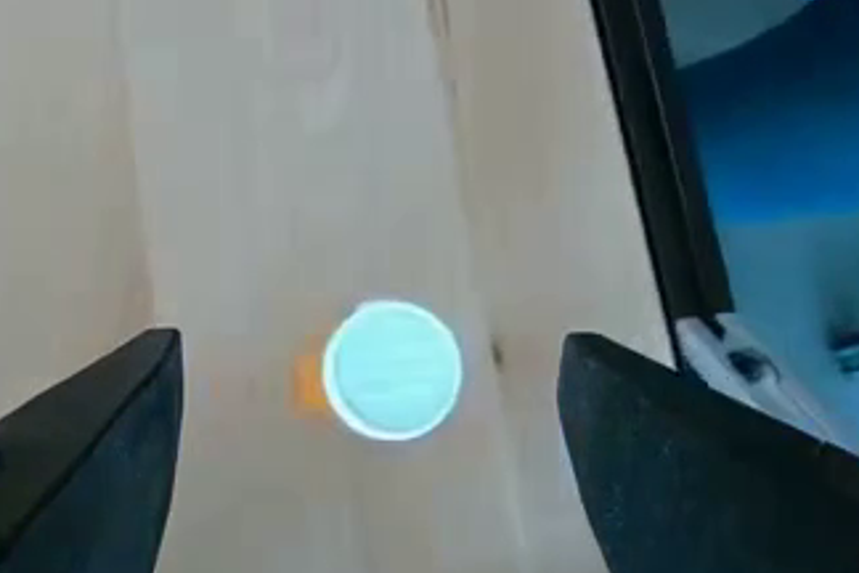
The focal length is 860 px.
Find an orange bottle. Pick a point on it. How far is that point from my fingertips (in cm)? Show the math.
Where the fingertips would meet: pixel (389, 375), depth ~ 11.0 cm
Orange bottle: pixel (393, 372), depth ~ 16.3 cm
Forward = object depth - fingertip depth = 16.3 - 11.0 = 5.3 cm
Right of the fingertips ~ 0.6 cm
Down from the fingertips ~ 0.9 cm
Total distance = sqrt(forward**2 + right**2 + down**2) = sqrt(5.3**2 + 0.6**2 + 0.9**2) = 5.4 cm
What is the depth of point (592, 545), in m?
0.234
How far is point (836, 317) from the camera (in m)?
1.162
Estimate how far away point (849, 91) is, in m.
0.610
